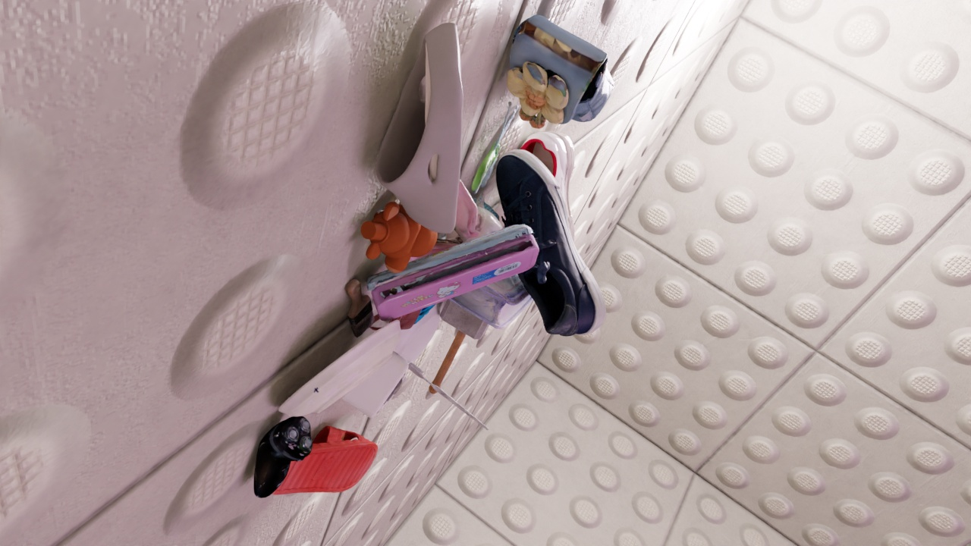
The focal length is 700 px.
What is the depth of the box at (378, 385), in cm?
100.9
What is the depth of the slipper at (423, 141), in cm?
66.0
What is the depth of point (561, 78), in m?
0.80
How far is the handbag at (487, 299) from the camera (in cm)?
104.1
